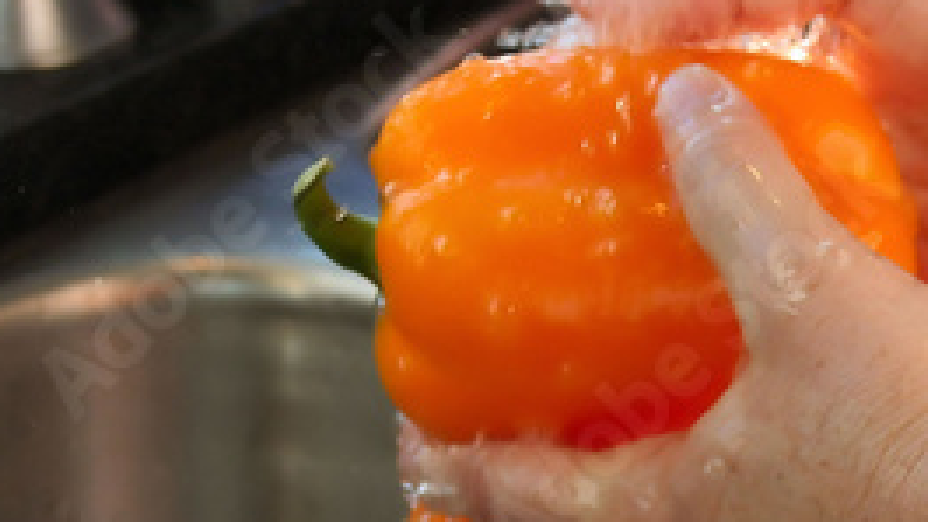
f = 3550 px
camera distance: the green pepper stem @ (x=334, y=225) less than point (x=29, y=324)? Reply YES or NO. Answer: YES
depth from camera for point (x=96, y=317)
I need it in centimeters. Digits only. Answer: 68.7
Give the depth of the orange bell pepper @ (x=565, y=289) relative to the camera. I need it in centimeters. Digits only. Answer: 55.7
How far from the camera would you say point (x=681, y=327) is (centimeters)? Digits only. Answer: 55.9
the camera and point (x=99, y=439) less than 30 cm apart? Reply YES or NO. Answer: NO
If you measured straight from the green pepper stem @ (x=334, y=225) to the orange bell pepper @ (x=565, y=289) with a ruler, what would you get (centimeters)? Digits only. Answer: 5.0
